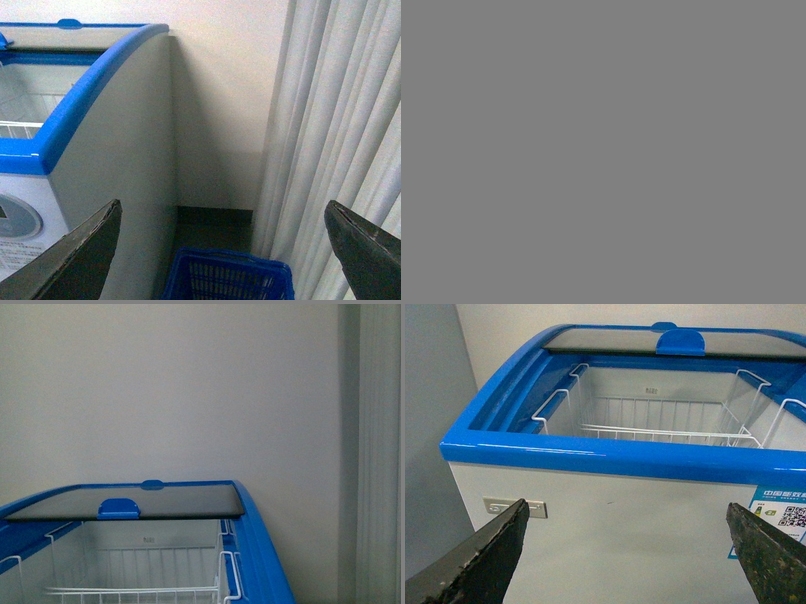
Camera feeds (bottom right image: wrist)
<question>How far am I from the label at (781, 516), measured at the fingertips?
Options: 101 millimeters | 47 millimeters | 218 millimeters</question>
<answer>218 millimeters</answer>
